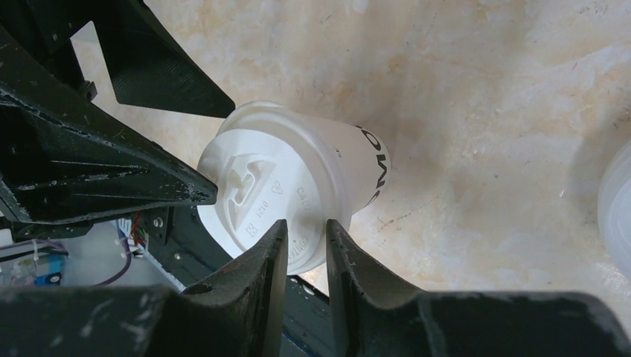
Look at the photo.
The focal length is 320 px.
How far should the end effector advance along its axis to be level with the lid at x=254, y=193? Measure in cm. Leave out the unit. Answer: 1.8
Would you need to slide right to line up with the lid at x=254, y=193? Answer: no
